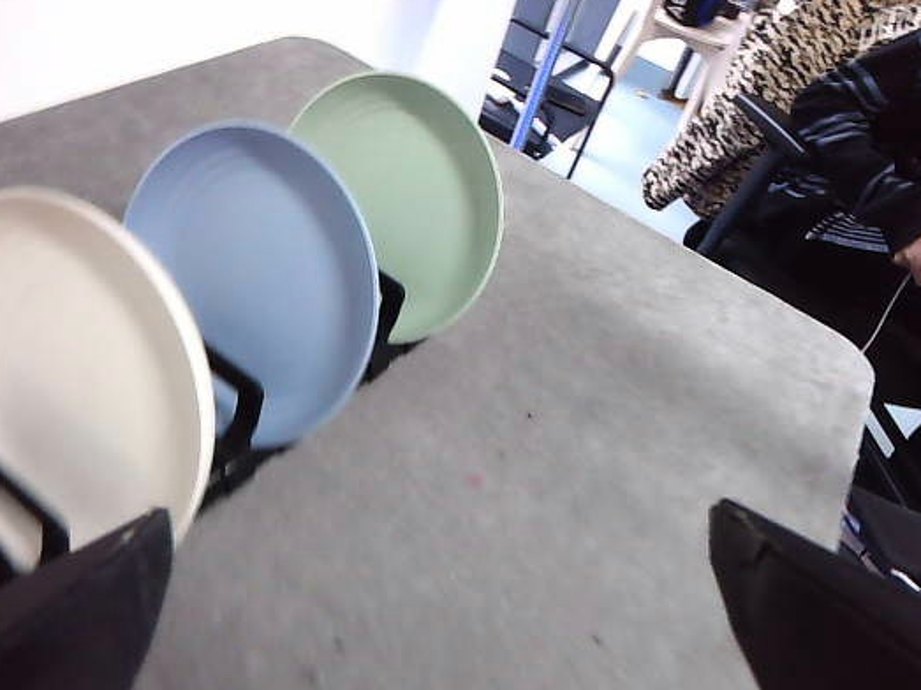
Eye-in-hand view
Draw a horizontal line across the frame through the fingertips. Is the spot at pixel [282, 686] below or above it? below
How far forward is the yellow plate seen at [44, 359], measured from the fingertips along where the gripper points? roughly 31.7 cm
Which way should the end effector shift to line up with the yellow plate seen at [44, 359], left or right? left
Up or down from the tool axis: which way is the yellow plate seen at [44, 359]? down
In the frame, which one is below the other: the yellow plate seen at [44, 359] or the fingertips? the fingertips
